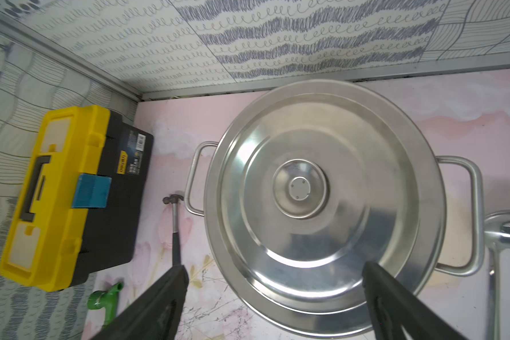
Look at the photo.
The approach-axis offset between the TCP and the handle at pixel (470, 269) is 4.6 cm.
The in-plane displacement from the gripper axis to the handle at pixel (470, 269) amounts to 16.4 cm right and 5.7 cm down.
